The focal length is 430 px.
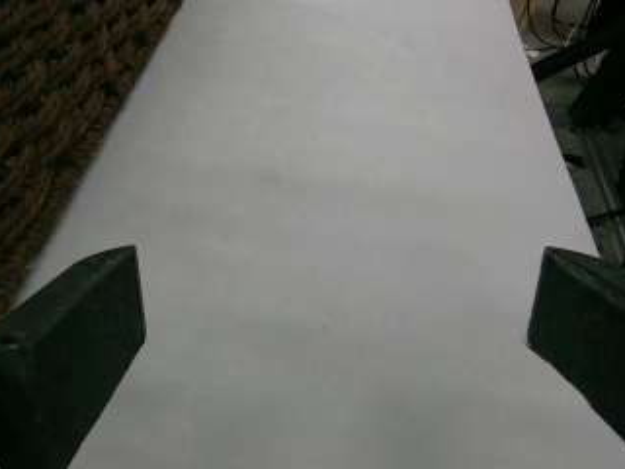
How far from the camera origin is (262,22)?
27.5 centimetres

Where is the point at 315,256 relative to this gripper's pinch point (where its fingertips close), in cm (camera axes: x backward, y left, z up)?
(-5.9, 0.4, -0.3)

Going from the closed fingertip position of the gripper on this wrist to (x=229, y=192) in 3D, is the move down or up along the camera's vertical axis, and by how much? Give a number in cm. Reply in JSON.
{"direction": "up", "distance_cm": 2.5}

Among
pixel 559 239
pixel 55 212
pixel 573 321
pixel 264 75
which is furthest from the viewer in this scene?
pixel 264 75

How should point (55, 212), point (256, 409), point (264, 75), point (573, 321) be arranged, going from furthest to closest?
point (264, 75) > point (55, 212) > point (256, 409) > point (573, 321)

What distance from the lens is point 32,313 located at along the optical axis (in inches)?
2.41

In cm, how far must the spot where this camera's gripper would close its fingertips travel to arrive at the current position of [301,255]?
5.9

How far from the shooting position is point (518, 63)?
0.269 m

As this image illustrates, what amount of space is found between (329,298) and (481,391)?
0.061 m

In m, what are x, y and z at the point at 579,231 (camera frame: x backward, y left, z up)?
(-0.191, -0.118, 0.001)

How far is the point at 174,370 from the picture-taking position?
0.459 ft

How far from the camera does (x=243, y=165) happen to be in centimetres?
19.8

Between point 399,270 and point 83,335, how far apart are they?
12.7 centimetres

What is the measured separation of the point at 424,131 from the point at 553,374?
0.420 feet

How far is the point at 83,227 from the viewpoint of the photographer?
0.170m

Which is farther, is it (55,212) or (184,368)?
(55,212)

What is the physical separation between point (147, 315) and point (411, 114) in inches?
6.59

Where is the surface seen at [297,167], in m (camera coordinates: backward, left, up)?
(-0.200, 0.007, 0.032)

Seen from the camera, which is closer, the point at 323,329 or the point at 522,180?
the point at 323,329

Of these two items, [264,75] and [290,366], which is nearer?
[290,366]

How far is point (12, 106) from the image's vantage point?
13.6 cm

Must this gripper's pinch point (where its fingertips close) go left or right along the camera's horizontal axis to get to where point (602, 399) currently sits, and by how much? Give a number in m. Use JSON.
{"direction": "right", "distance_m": 0.044}

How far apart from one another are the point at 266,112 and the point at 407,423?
0.160m

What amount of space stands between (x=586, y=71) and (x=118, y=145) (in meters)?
1.593

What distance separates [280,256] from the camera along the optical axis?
17.0cm

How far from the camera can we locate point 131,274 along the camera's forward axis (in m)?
0.078

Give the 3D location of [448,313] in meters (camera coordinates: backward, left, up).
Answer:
(-0.162, -0.051, -0.030)
